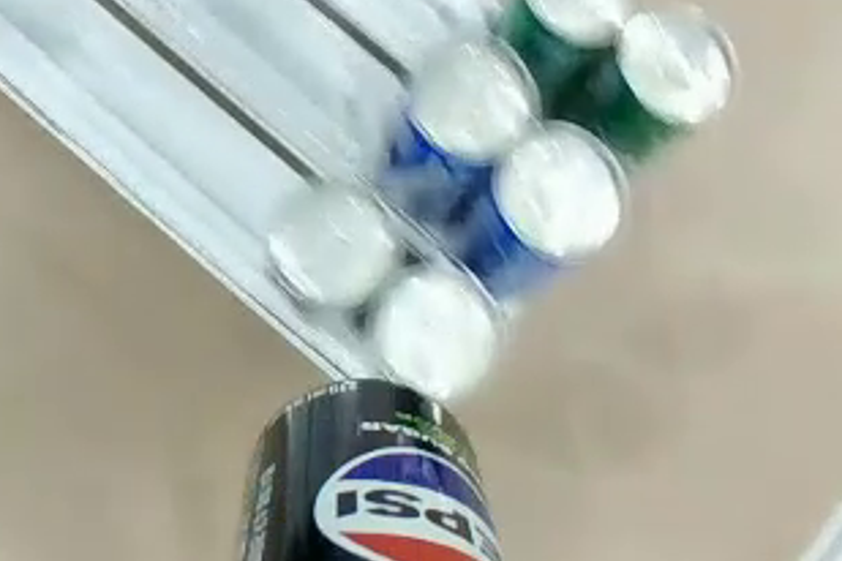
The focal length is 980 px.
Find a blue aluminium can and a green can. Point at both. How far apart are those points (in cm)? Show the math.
Blue aluminium can: pixel (551, 205), depth ≈ 37.0 cm
Green can: pixel (666, 77), depth ≈ 37.8 cm
Offset in the image plane ≈ 7.5 cm
Depth offset = 37.8 − 37.0 = 0.8 cm
Distance = √(offset in the image plane² + depth offset²) = √(7.5² + 0.8²) = 7.5 cm
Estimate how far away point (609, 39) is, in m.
0.384
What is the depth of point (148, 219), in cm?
50.5
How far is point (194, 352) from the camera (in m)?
0.502
